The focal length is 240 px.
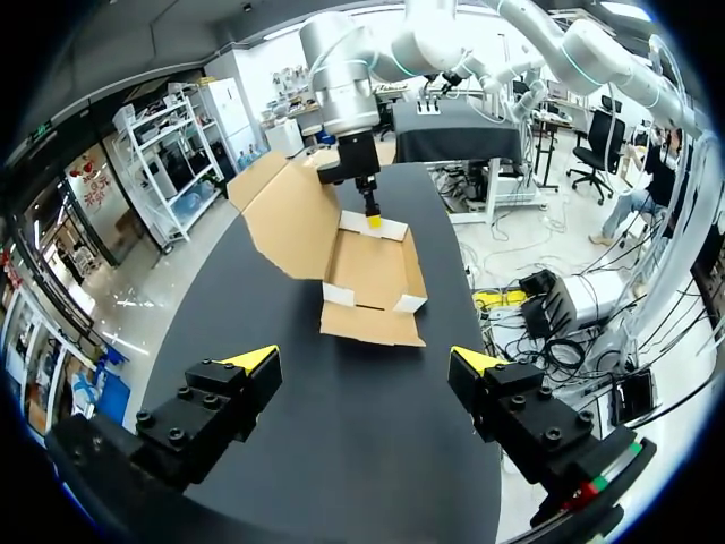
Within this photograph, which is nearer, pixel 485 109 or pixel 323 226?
pixel 323 226

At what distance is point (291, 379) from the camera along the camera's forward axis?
0.329 m

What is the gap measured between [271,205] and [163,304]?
242.7 centimetres

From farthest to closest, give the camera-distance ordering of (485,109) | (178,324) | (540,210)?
(540,210) > (485,109) > (178,324)

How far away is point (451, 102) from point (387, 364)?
223.7cm

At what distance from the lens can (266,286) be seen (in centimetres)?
48.4

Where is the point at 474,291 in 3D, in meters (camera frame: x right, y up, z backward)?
(0.608, -0.144, -1.231)

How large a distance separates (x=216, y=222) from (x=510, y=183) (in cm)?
319.0

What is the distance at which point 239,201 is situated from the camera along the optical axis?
0.809ft

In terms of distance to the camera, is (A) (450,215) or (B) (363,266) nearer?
(B) (363,266)

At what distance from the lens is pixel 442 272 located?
16.64 inches

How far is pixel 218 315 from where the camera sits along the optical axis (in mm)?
451

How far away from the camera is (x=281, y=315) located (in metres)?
0.422

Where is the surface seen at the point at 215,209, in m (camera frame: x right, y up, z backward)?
(-2.190, 0.836, -2.966)

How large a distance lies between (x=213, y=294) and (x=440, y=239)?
21.44 inches

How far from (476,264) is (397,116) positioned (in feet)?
3.730

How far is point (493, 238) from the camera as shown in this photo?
150.6 cm

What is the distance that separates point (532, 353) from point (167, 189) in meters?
3.718

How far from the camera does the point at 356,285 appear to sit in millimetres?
386

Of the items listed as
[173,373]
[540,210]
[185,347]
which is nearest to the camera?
[173,373]

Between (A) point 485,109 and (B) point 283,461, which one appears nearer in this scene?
(B) point 283,461

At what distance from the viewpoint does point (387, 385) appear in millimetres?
301

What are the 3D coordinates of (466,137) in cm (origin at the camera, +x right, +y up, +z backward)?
(55.5, 70.2, -109.2)
